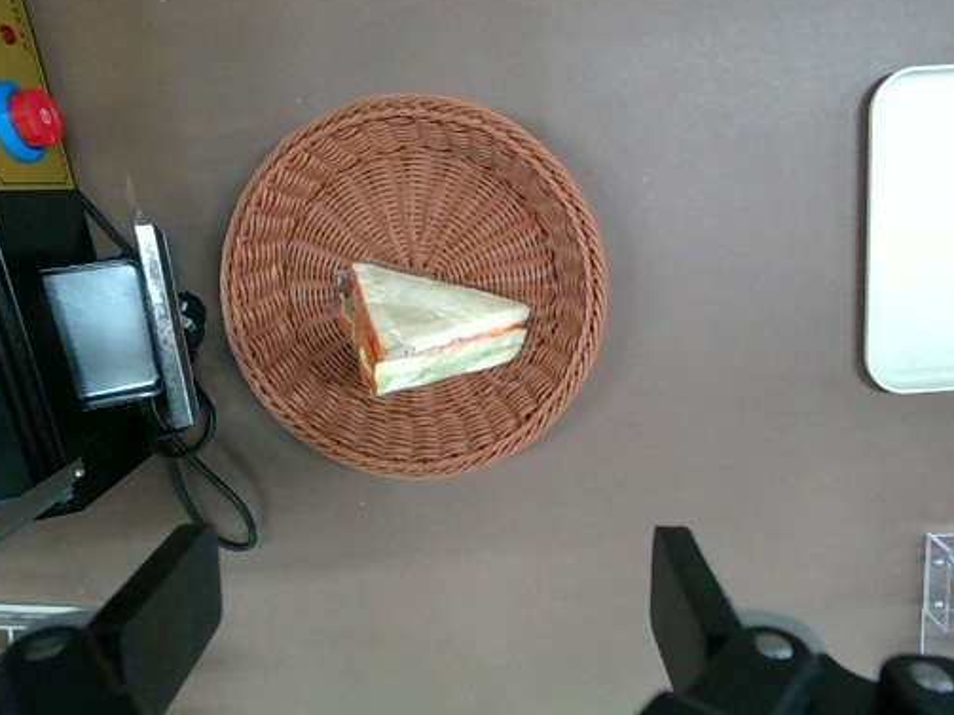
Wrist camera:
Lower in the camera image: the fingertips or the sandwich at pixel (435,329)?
The fingertips.

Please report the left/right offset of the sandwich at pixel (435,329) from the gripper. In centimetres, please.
2.8 centimetres to the left.

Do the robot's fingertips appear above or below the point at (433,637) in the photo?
Above.

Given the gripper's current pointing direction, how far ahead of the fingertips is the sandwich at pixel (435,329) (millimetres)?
350 millimetres forward.

